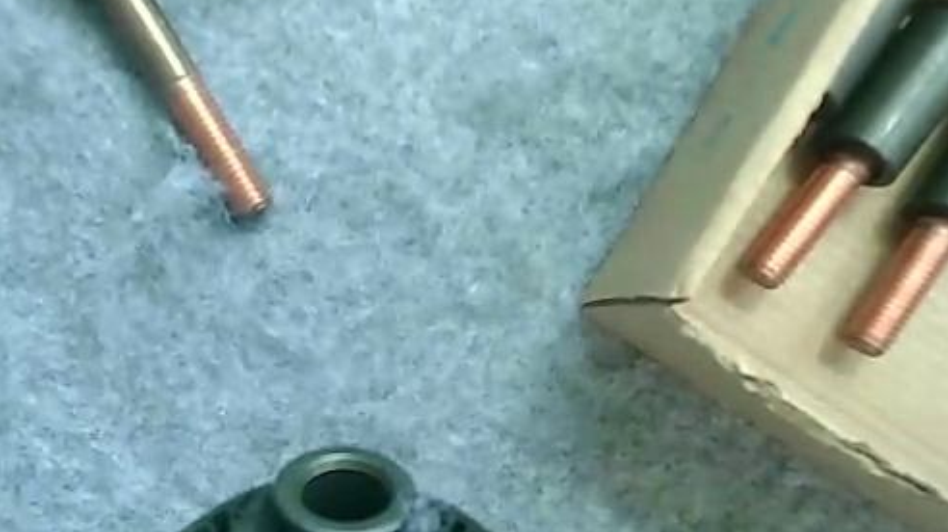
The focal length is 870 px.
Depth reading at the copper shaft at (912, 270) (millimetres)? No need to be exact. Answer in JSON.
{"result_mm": 183}

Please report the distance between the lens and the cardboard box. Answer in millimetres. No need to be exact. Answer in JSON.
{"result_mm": 195}

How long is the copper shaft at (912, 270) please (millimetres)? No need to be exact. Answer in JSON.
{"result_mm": 32}

